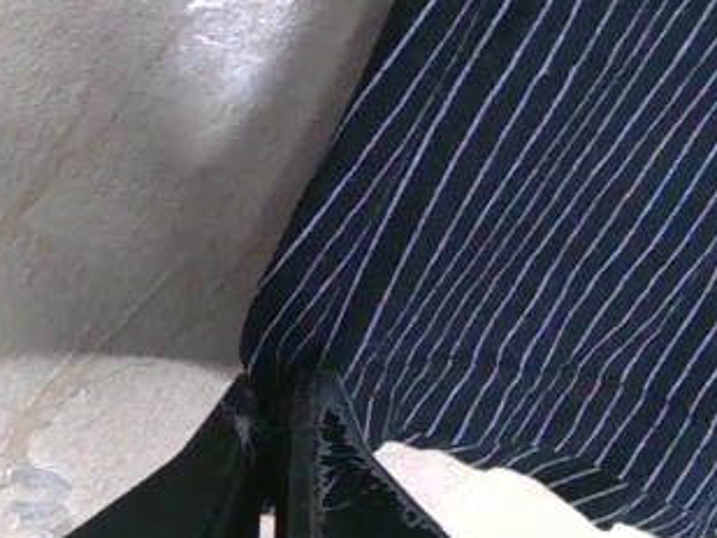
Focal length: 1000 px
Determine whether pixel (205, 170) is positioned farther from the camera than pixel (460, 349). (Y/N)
N

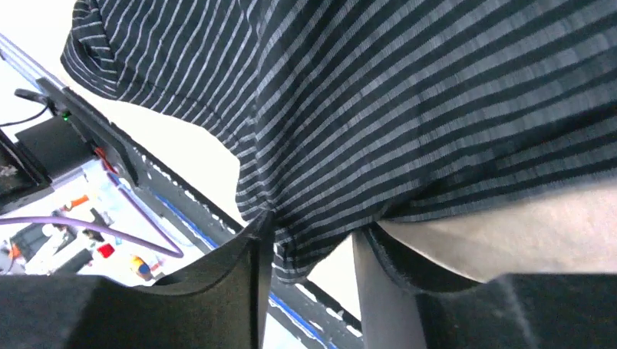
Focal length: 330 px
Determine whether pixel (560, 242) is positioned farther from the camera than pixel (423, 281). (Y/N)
Y

